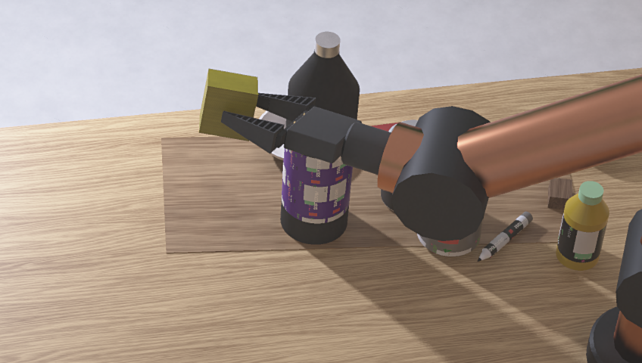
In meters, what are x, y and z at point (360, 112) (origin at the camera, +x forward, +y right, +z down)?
(2.672, 0.055, -0.096)

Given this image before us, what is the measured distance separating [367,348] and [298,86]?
0.333 meters

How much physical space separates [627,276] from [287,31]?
5.851ft

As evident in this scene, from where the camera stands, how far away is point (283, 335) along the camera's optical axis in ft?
7.803

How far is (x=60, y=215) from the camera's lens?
98.49 inches

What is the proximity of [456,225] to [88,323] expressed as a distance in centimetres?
50.1

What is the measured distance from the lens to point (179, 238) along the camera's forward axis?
2482mm

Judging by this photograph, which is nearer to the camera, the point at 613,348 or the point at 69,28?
the point at 613,348

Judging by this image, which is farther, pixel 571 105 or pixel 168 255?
pixel 168 255

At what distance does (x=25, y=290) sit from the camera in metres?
2.407

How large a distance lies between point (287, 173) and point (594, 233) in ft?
1.295

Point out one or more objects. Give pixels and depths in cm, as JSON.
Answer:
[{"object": "marker", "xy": [506, 236], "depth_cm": 249.7}, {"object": "cube", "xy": [228, 100], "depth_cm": 222.2}]

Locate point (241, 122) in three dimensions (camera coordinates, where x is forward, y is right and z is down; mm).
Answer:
(2197, -91, -68)

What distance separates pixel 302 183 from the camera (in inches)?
95.07

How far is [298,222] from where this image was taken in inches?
97.09

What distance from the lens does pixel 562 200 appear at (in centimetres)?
254.6

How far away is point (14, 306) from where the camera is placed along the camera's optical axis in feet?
7.832

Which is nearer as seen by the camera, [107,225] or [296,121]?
[296,121]
